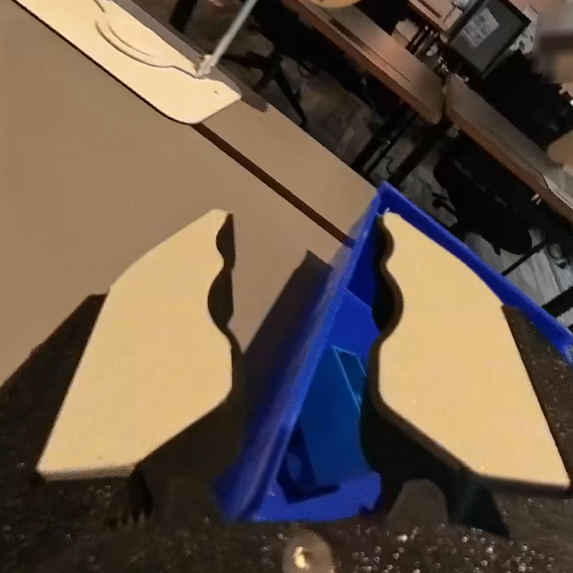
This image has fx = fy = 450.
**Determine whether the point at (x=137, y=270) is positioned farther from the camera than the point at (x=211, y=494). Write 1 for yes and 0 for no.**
1

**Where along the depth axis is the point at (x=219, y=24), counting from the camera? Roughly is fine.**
2.89 m

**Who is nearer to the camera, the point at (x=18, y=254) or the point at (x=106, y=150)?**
the point at (x=18, y=254)

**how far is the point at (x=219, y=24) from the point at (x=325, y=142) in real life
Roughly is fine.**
1.14 m

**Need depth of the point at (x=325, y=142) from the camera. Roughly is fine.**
2.67 m

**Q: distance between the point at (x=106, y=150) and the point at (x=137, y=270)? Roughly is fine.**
0.30 m

